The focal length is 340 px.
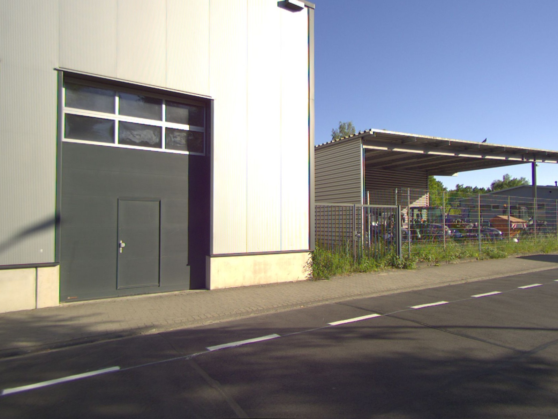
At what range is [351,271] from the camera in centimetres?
1064

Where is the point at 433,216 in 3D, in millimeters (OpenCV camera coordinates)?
(5909, 259, 13493)

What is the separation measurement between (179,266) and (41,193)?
3.05 meters

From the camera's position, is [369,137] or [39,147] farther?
[369,137]

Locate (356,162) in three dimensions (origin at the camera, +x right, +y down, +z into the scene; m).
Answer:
(3.12, -1.83, 14.03)

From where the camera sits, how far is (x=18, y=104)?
586 centimetres

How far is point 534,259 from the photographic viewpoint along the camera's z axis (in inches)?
553

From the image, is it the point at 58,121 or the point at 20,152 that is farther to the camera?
the point at 58,121

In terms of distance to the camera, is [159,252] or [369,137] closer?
[159,252]

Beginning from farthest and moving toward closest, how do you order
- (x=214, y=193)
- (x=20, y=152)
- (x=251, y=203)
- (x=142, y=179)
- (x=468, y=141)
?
(x=468, y=141) → (x=251, y=203) → (x=214, y=193) → (x=142, y=179) → (x=20, y=152)

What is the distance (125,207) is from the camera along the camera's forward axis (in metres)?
7.10

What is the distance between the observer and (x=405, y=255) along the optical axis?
41.8 ft

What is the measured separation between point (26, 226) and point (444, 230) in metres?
16.2

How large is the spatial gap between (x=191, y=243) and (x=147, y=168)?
1918 mm

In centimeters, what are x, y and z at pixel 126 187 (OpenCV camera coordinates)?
(-324, -45, 709)

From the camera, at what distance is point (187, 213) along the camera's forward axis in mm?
7863

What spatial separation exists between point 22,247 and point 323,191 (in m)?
11.9

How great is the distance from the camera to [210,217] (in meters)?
7.86

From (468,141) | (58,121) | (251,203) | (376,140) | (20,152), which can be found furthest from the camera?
(468,141)

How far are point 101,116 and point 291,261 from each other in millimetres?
5542

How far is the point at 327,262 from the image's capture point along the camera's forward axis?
1060cm

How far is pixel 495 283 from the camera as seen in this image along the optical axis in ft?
28.5

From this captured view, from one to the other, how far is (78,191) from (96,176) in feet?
1.46
